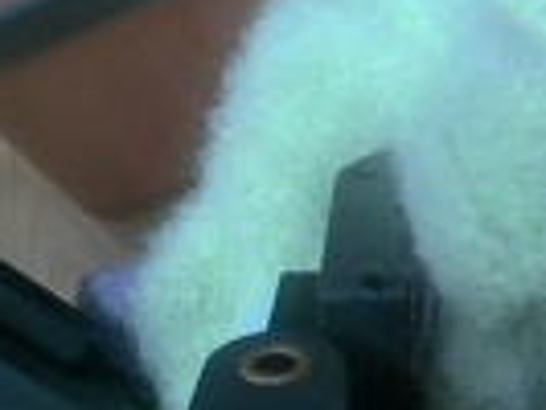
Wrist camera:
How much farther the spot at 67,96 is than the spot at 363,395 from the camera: 15.0 centimeters.
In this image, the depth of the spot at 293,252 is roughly 9.2 centimeters.
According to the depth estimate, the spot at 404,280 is 7.5 centimeters from the camera.
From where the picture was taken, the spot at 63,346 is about 9.8 centimeters away.
